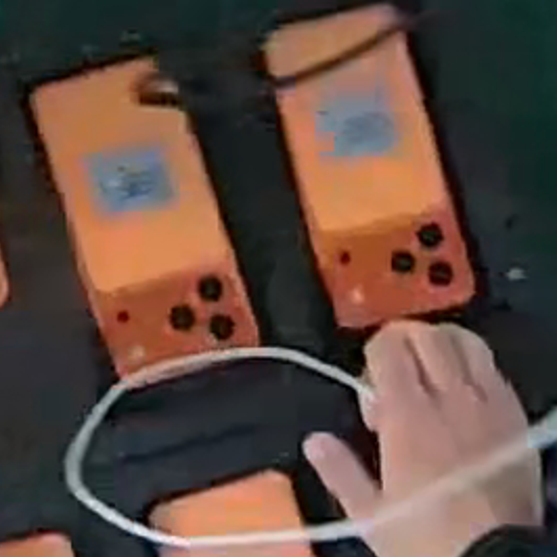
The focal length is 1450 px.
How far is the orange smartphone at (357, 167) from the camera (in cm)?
75.4
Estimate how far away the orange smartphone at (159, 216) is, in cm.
75.5
